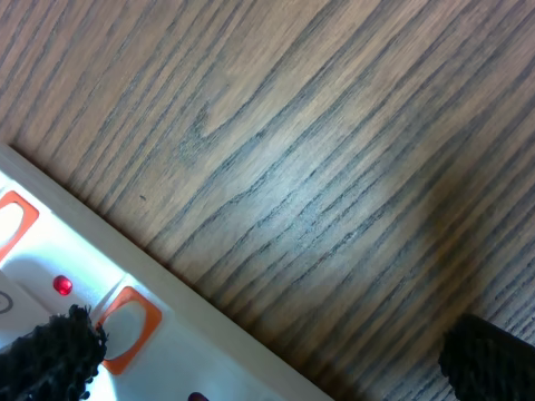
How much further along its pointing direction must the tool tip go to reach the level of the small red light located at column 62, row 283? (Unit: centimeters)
About 1.7 centimeters
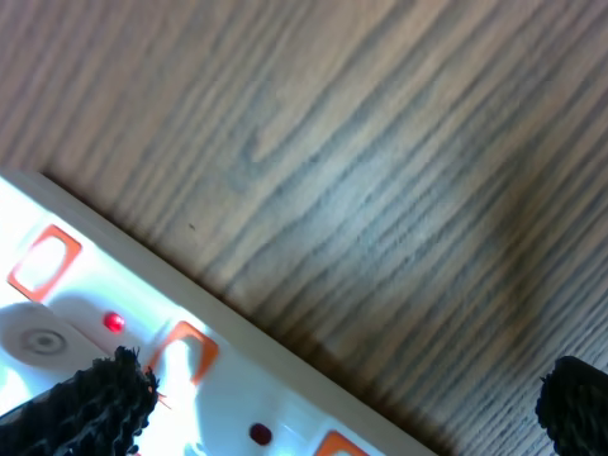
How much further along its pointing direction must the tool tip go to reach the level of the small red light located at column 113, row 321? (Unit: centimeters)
About 2.5 centimeters
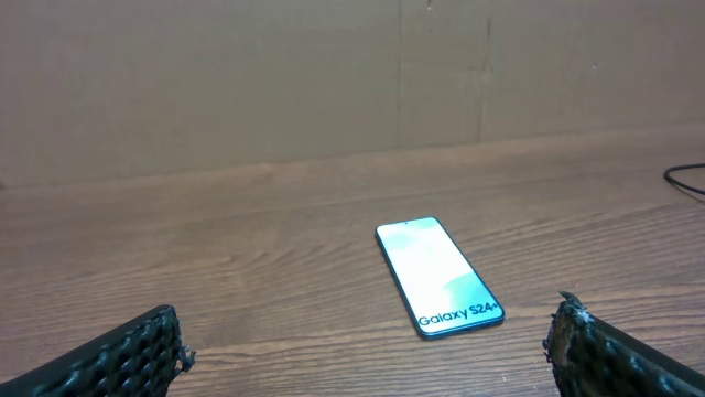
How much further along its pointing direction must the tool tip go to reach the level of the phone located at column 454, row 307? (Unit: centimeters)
About 16.1 centimeters
